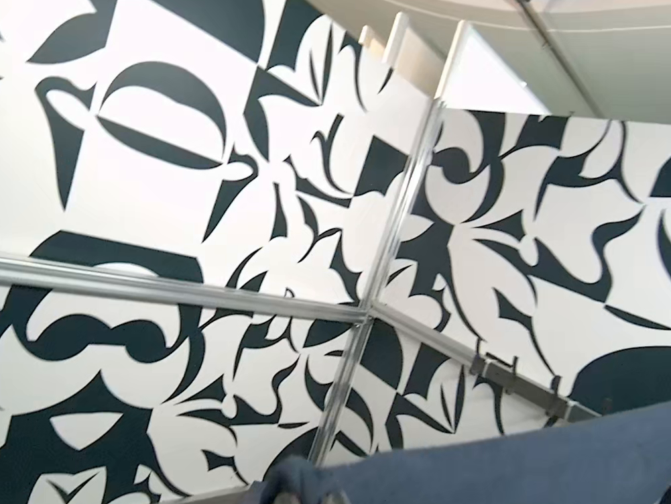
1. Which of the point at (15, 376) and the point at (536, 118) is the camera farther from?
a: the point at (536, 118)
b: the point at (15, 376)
a
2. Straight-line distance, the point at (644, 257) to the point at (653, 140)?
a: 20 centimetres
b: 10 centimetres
a
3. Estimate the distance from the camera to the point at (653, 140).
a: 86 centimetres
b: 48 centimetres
a
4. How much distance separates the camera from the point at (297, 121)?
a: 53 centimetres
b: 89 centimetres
b
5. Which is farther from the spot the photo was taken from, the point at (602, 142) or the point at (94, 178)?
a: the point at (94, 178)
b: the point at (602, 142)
b
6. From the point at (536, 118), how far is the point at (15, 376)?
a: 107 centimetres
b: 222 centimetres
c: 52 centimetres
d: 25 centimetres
a
